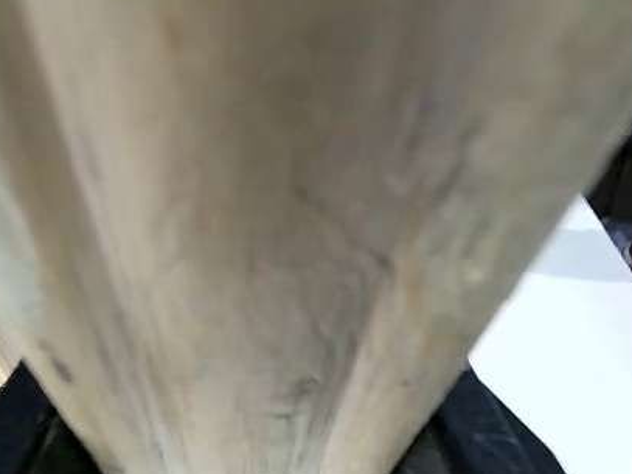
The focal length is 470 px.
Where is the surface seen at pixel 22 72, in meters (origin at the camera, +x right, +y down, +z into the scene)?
(-0.024, -0.013, 0.037)

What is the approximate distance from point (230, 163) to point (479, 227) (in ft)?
0.09

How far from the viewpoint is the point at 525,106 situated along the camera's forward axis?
44 millimetres

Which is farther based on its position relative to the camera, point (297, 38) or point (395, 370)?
point (395, 370)

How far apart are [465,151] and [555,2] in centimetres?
1.2

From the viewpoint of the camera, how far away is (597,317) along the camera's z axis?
34.7 centimetres

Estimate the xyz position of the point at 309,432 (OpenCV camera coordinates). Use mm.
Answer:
(-1, 26, 60)

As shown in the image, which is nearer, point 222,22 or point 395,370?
point 222,22

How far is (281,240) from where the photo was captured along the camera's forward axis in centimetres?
4.6

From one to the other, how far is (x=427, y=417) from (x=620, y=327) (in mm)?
338

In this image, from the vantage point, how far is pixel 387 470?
0.07 m

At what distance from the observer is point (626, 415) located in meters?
0.28

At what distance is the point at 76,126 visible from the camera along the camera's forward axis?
0.04 m

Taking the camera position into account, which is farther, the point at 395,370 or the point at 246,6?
the point at 395,370

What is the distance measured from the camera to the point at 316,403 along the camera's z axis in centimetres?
5.8

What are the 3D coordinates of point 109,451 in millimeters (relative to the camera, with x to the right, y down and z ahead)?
(-29, 30, 61)

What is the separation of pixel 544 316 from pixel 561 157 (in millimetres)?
330

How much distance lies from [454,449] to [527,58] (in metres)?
0.04

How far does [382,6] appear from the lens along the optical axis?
3.8 centimetres

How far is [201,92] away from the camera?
38 millimetres

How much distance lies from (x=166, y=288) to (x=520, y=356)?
30.9cm
